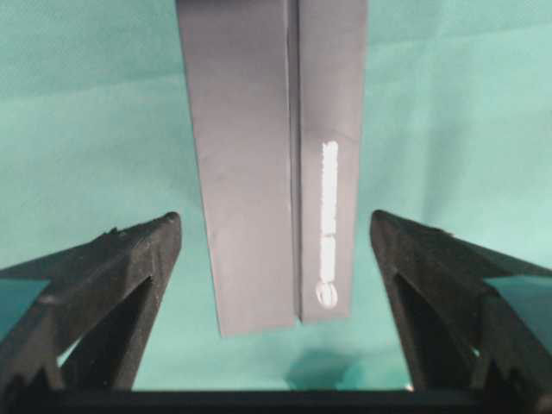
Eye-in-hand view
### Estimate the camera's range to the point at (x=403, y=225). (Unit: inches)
about 5.8in

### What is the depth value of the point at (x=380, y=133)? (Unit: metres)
about 0.295m

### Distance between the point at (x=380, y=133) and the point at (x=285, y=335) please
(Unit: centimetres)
about 14.4cm

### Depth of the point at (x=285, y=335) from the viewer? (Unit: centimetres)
about 35.6cm

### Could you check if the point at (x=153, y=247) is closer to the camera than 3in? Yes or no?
no

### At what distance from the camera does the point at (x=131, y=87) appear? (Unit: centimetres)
about 26.2cm

